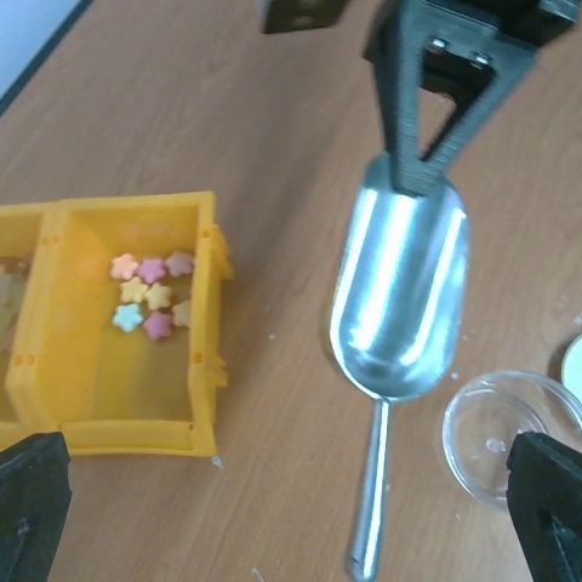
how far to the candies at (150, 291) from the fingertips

That's about 31 cm.

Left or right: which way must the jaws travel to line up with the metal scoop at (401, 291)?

It's right for the metal scoop at (401, 291).

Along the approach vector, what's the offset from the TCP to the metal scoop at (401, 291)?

Roughly 12 cm ahead of the tips.

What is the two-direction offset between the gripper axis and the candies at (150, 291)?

Go 11 cm left and 9 cm down.

